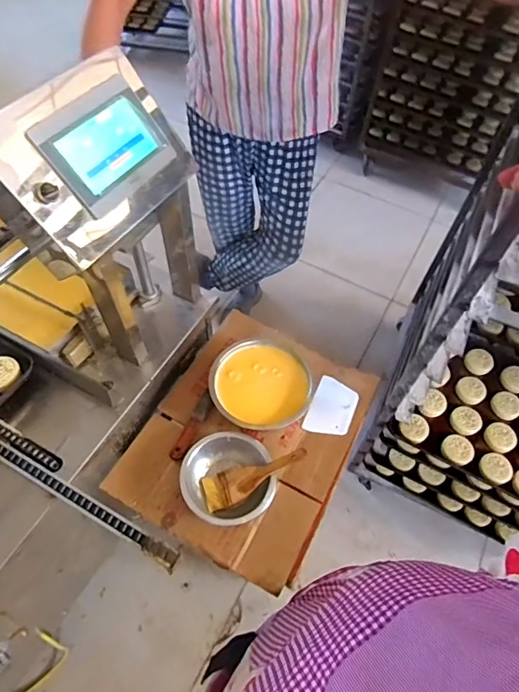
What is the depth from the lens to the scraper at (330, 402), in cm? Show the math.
Edges: (334, 378), (311, 432)
True size parallel to the image plane ~ 13.7 cm
Apparent size = sqrt((334 - 311)**2 + (432 - 378)**2) = 59 px
Focal length ~ 460 px
Depth = focal length * true size / apparent size = 460 * 13.7 / 59 = 106.8 cm
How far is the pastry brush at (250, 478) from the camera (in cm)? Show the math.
Edges: (201, 491), (305, 455)
True size parallel to the image plane ~ 22.0 cm
Apparent size = sqrt((305 - 201)**2 + (491 - 455)**2) = 110 px
Depth = focal length * true size / apparent size = 460 * 22.0 / 110 = 92.0 cm
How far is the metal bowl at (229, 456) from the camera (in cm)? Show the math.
Edges: (179, 478), (277, 479)
True size parallel to the image plane ~ 19.6 cm
Apparent size = sqrt((277 - 179)**2 + (479 - 478)**2) = 98 px
Depth = focal length * true size / apparent size = 460 * 19.6 / 98 = 92.0 cm
